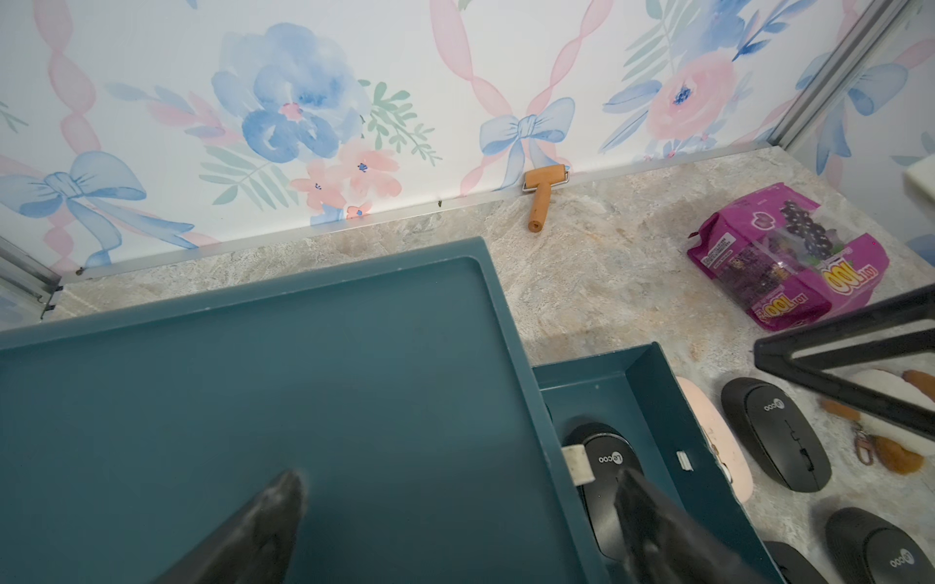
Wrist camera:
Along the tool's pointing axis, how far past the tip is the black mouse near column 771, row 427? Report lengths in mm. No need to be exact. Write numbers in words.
one hundred fifty-one millimetres

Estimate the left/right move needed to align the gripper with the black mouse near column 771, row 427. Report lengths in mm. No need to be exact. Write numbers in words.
right by two hundred eighty millimetres

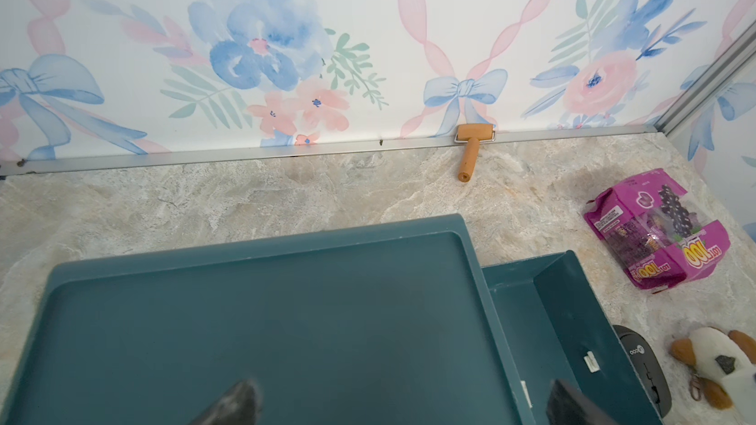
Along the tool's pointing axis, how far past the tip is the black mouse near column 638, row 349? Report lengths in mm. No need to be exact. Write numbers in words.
one hundred ninety-three millimetres

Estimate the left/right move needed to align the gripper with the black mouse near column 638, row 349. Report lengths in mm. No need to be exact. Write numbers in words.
right by two hundred seventy-six millimetres

